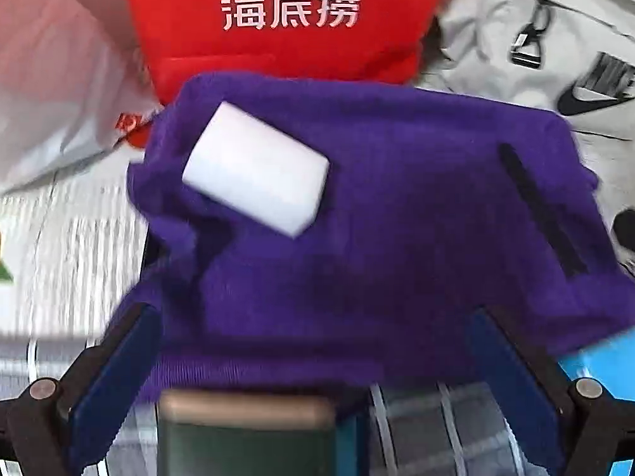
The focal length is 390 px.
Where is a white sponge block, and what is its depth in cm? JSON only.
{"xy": [256, 175], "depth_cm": 23.4}
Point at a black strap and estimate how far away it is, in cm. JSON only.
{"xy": [538, 213], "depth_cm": 28.7}
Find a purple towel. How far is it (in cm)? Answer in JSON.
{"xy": [386, 213], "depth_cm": 27.4}
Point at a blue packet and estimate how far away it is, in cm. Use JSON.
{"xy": [621, 366], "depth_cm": 16.9}
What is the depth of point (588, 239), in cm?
26.3
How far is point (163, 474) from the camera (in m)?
0.13
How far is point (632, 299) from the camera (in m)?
0.21
